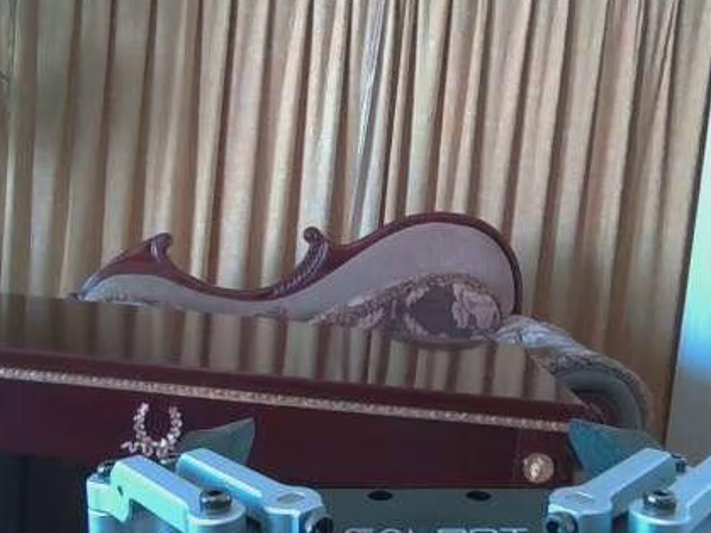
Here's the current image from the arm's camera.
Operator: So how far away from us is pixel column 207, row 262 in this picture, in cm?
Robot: I'd estimate 307.5 centimetres.
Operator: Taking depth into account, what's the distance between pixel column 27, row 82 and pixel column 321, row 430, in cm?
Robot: Straight line: 273.9 centimetres.
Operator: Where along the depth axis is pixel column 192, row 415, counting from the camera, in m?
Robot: Maybe 0.933 metres.
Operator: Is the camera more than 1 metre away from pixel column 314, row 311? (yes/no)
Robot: yes
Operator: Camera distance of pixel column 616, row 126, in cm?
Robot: Roughly 304.0 centimetres from the viewpoint.
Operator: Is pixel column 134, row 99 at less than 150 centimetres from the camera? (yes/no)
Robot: no
